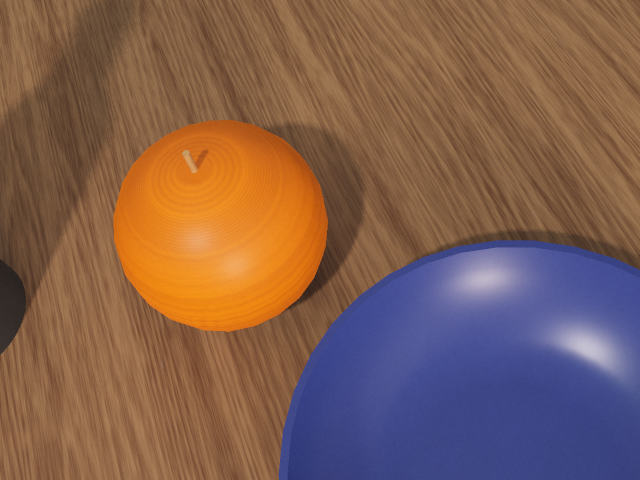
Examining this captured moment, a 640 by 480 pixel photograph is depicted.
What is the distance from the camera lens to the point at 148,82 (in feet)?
1.205

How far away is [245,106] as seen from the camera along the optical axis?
1.147 feet

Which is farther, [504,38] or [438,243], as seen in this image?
[504,38]

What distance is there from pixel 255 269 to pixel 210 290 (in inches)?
0.69

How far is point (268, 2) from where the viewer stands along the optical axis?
386mm

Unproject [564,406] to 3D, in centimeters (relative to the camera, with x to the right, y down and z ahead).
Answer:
(9.2, 6.2, 25.1)

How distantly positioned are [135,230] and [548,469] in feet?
0.561

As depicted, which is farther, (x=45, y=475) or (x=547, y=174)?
(x=547, y=174)

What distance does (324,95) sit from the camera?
13.63 inches

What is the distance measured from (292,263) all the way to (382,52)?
0.162 metres

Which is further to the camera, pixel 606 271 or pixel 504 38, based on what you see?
pixel 504 38

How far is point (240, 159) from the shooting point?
0.238m

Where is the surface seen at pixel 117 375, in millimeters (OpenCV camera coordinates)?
(-86, 58, 285)

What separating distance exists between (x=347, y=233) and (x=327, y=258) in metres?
0.015

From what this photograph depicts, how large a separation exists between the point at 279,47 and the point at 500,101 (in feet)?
0.404

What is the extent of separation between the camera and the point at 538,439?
246 millimetres

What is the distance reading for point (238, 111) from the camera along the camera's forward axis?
13.72 inches

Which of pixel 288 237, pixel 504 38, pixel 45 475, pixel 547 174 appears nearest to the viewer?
pixel 288 237

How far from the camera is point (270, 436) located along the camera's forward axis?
10.40 inches

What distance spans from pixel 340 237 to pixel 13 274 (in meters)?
0.152

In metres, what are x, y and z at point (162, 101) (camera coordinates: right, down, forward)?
(-0.085, -0.074, 0.359)

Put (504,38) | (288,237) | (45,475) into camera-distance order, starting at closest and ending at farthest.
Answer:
1. (288,237)
2. (45,475)
3. (504,38)

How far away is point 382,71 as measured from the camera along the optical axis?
0.349 metres
